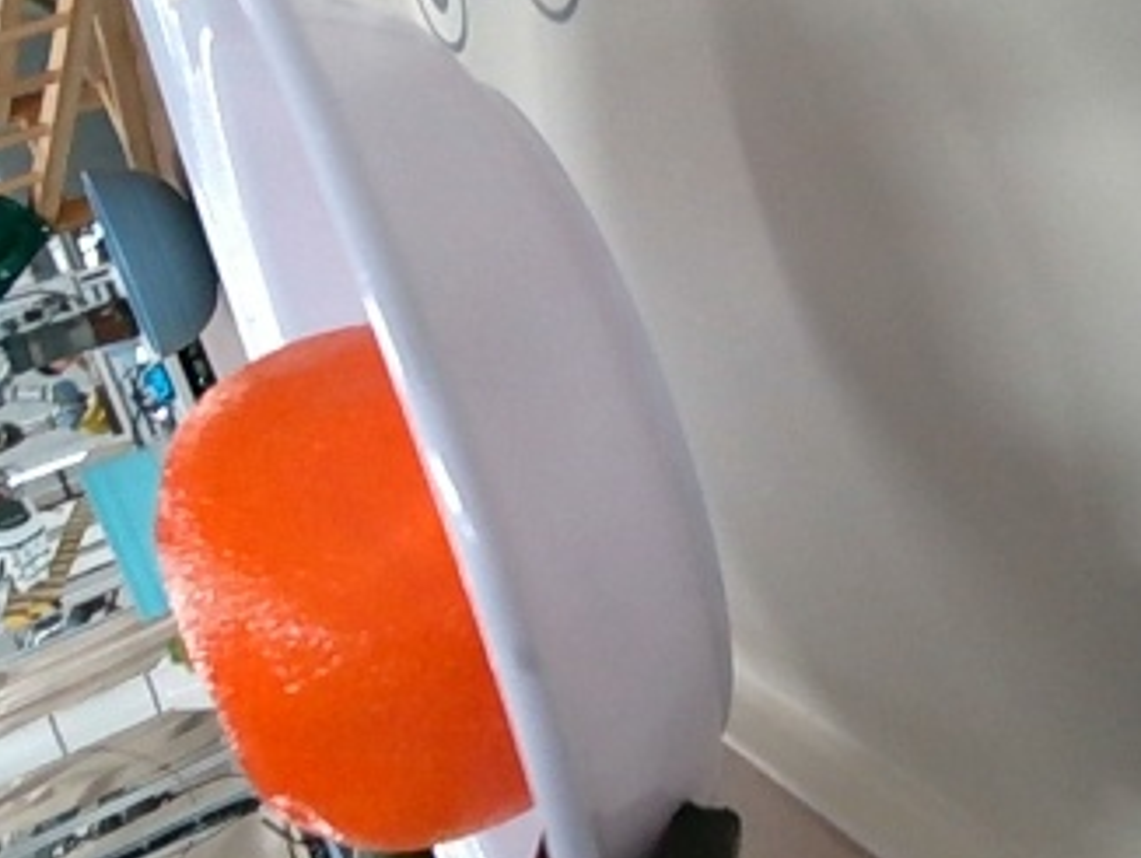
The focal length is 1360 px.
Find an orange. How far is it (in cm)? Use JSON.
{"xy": [316, 590], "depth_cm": 16.2}
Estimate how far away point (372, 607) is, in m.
0.16
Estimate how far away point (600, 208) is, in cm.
28.1
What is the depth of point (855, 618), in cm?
24.5
